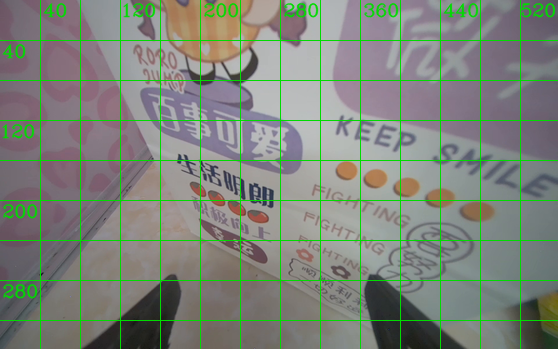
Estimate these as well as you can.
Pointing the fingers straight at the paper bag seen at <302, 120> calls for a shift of 1.3 cm to the right and 7.1 cm up.
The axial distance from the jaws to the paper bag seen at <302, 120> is 1.5 cm.
